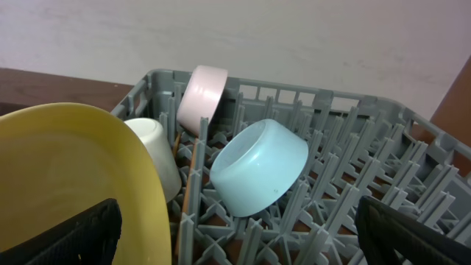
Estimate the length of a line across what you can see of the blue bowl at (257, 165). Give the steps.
Physical span ≈ 10.4 cm
Opposite edges: (222, 199), (294, 133)
Apparent span = sqrt((294 - 222)^2 + (199 - 133)^2) = 98 px
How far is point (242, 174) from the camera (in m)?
0.23
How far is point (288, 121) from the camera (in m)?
0.49
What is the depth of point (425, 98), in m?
0.62
